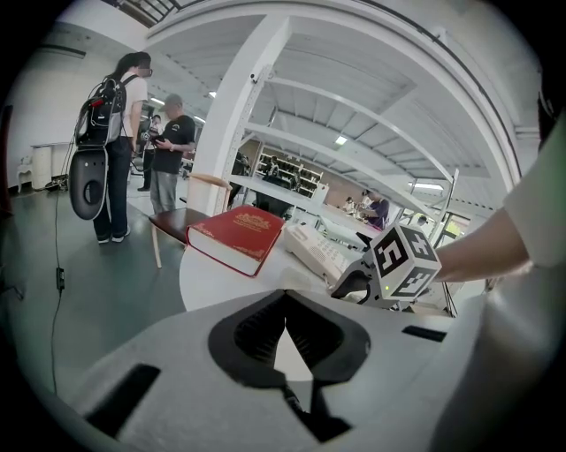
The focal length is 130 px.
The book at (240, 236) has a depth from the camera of 286 millimetres.
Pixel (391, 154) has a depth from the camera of 1103 millimetres.
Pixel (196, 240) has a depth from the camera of 251 millimetres.
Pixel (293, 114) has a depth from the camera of 1249 millimetres.
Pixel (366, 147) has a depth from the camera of 1245 millimetres.
